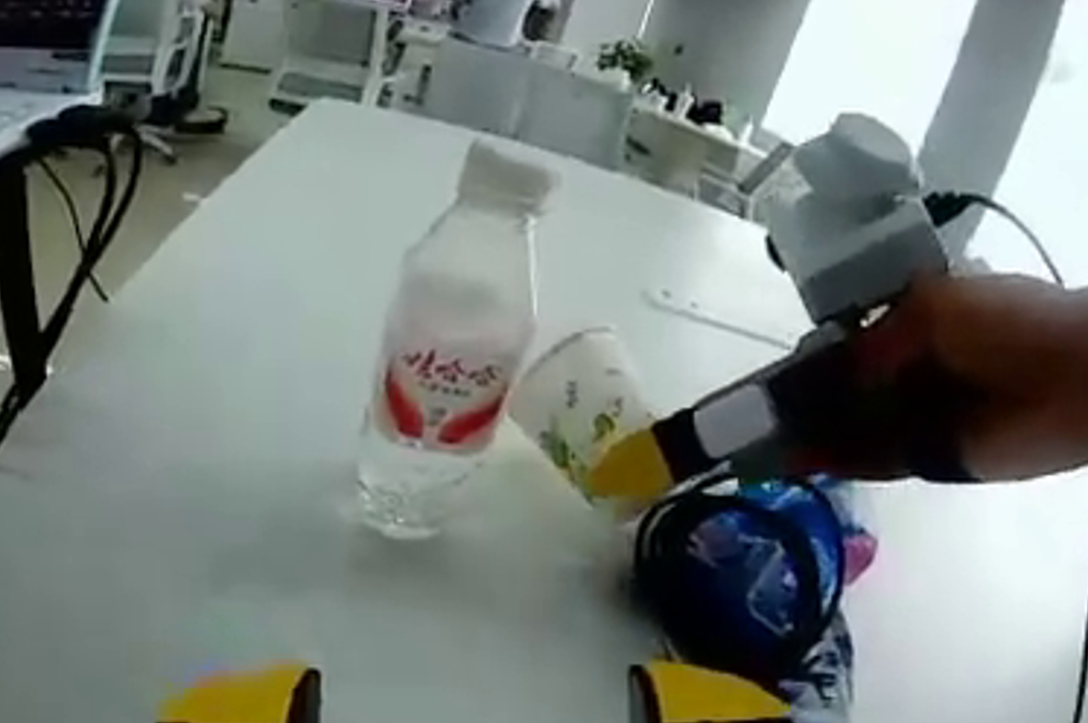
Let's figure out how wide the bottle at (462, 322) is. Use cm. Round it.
5 centimetres.
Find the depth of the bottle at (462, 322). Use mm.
212 millimetres.
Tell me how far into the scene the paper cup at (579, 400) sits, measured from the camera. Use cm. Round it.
29 centimetres.
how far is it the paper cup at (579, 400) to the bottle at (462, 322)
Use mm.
95 millimetres.
